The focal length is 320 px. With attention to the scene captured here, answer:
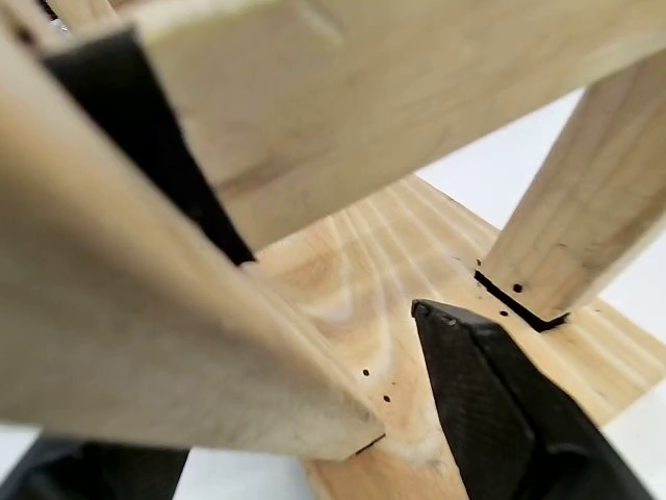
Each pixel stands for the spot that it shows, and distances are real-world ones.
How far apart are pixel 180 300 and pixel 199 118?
0.03 meters

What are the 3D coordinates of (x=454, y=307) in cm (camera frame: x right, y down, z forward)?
(3.5, 0.8, 8.7)

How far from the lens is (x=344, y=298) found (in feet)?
0.57

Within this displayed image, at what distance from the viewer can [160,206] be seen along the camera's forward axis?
0.146ft

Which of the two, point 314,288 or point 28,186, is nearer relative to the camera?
point 28,186

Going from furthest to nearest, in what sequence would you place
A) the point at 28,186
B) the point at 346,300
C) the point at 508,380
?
the point at 346,300 → the point at 508,380 → the point at 28,186

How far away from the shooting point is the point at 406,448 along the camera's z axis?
0.11 m

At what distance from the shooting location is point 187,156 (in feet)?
0.15

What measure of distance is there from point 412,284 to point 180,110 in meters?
0.15

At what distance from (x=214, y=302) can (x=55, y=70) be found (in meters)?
0.03

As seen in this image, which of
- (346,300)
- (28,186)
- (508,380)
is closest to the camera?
(28,186)

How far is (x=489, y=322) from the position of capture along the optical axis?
73mm

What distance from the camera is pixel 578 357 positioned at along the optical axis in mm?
131

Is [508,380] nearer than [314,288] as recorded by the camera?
Yes

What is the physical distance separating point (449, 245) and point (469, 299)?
0.140 ft

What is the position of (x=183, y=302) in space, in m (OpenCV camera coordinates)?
(-0.020, 0.003, 0.043)

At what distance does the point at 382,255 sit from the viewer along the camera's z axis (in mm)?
191

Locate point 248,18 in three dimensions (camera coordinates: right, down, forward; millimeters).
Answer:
(-10, -34, 42)

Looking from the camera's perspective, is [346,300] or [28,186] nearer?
[28,186]

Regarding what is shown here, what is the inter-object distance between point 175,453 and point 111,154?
0.06 m

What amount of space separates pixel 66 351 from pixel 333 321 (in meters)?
0.14

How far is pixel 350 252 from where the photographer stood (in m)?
0.20

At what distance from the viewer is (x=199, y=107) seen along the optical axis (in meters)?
0.04
